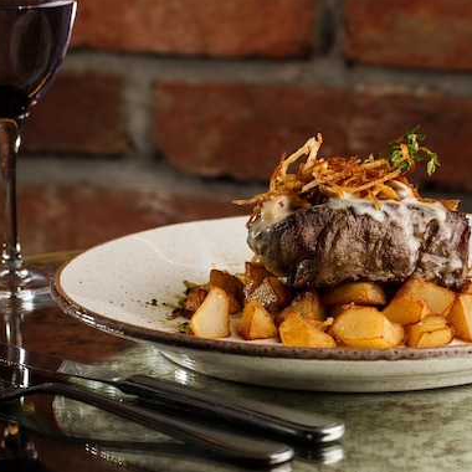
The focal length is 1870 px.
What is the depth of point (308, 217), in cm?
81.9
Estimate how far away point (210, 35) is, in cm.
133.1
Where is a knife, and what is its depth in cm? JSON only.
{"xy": [172, 395], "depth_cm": 69.8}
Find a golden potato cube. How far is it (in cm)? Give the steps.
Pixel: (367, 328)
Edge pixels: (332, 323), (404, 335)
Size in pixels = sqrt((404 - 332)^2 + (335 - 323)^2) = 73 px
Actual size ≈ 2.9 cm
Distance = focal length * actual size / size in pixels = 1870 * 2.9 / 73 = 74.3 cm
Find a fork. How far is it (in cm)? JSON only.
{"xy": [1, 391], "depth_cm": 73.1}
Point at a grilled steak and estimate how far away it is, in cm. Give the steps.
Pixel: (364, 244)
Edge pixels: (250, 244), (468, 241)
Size in pixels = sqrt((468 - 250)^2 + (244 - 241)^2) = 218 px
Actual size ≈ 9.6 cm
Distance = focal length * actual size / size in pixels = 1870 * 9.6 / 218 = 82.3 cm
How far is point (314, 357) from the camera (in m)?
0.687
